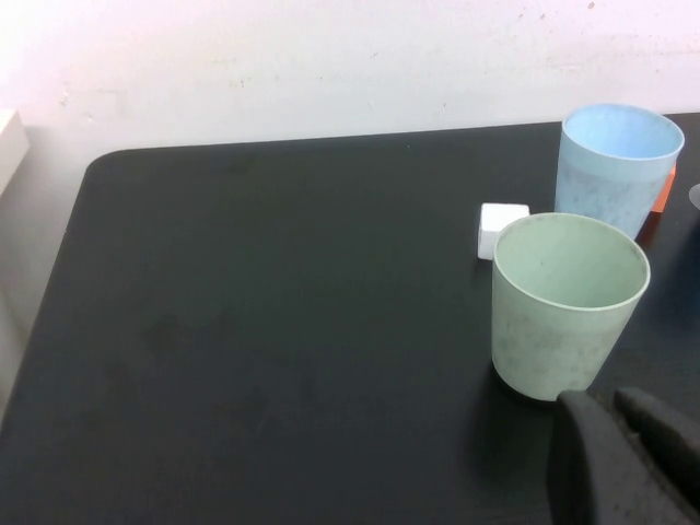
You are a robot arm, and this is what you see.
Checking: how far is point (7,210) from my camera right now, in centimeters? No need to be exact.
65
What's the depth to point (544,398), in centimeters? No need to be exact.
38
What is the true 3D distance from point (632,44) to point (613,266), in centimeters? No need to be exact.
35
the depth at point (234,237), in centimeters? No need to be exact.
51
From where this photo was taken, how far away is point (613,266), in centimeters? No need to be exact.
37
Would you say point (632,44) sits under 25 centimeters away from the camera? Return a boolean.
false
